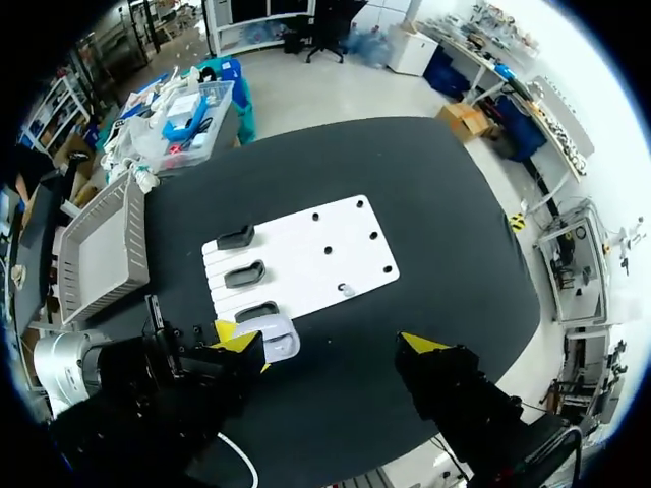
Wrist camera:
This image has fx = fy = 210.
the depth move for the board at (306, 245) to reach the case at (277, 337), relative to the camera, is closer
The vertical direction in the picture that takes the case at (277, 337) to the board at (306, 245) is up.
